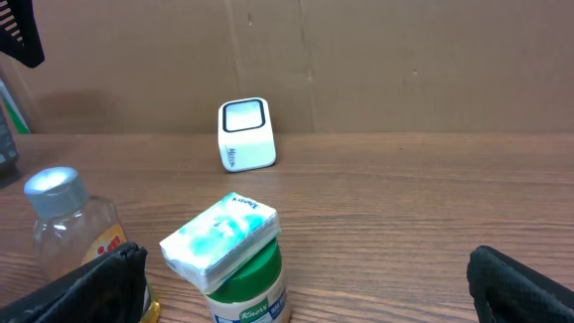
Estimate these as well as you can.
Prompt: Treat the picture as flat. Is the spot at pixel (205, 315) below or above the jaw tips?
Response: Below

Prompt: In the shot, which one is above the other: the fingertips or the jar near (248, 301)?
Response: The fingertips

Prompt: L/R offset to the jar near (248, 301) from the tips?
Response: Left by 1.9 inches

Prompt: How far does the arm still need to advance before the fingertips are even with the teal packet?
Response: ~4.1 inches

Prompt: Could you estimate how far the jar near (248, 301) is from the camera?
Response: ~9.2 inches

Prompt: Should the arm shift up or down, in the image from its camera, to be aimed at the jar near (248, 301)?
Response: Down

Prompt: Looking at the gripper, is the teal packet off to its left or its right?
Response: Left

